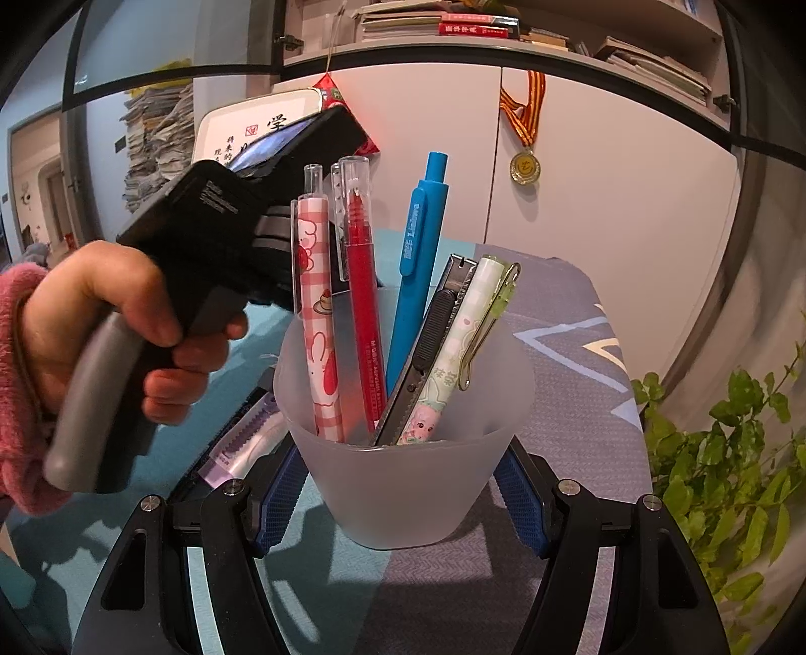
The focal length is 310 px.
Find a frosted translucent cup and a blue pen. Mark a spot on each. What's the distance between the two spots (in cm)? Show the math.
Frosted translucent cup: pixel (393, 497), depth ≈ 8.1 cm
Blue pen: pixel (426, 210), depth ≈ 9.1 cm
Offset in the image plane ≈ 8.6 cm
Depth offset = 9.1 − 8.1 = 1.0 cm
Straight-line distance = √(offset in the image plane² + depth offset²) = √(8.6² + 1.0²) = 8.7 cm
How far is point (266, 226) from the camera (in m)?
0.102
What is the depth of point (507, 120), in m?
0.423
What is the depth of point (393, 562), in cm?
11.4
